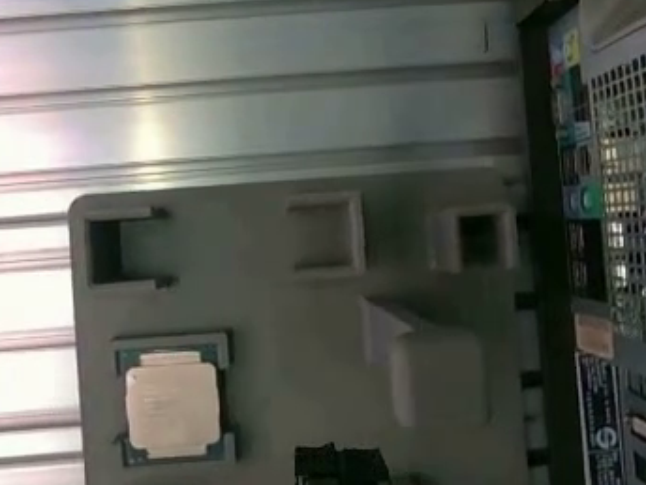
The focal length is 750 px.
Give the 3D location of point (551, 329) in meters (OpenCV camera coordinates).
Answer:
(0.111, 0.042, 0.369)

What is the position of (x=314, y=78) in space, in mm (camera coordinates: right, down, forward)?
(-4, -84, 375)

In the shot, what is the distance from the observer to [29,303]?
0.37m

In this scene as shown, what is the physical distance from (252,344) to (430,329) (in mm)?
140

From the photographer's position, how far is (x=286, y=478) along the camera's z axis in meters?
0.37

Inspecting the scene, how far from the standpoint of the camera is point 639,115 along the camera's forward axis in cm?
28.5

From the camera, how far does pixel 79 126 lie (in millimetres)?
366

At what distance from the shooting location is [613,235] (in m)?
0.32

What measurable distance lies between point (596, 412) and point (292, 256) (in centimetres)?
16.5

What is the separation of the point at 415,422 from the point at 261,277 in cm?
15.1

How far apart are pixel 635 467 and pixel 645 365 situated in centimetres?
8.5

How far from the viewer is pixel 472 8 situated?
14.84 inches

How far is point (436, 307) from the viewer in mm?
374

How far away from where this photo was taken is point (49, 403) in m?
0.37

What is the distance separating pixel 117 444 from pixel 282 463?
8.0cm

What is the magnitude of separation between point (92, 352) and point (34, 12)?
6.82 inches

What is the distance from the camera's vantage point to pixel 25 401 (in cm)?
36.8

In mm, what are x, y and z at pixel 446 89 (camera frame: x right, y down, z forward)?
(62, -78, 377)
